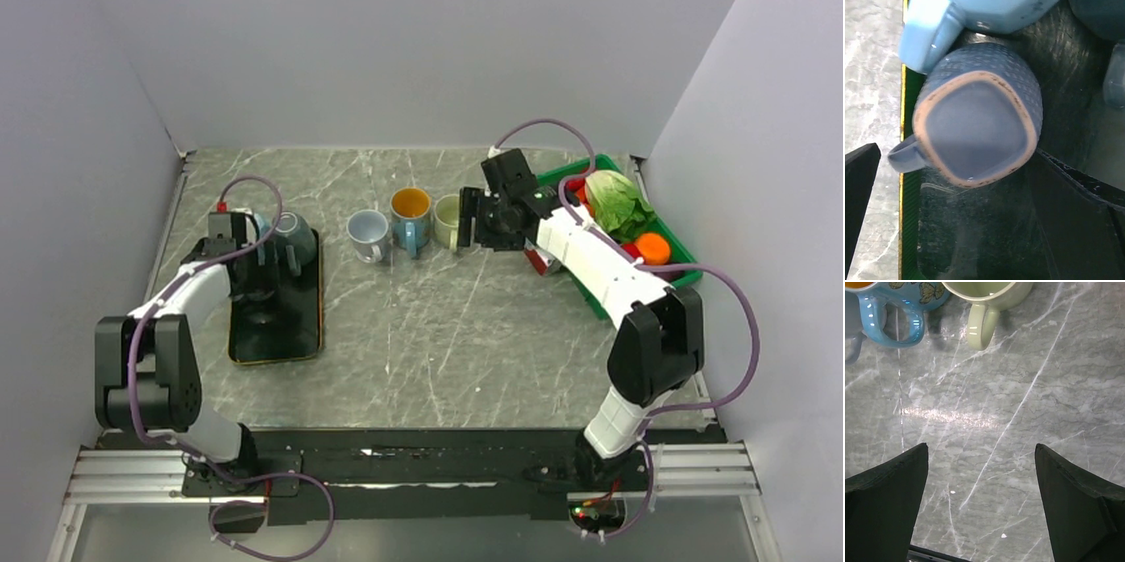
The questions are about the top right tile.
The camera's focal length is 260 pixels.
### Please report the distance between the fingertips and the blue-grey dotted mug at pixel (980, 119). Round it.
Something like 2 in.

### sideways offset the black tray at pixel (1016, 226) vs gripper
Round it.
It's 2 in to the right.

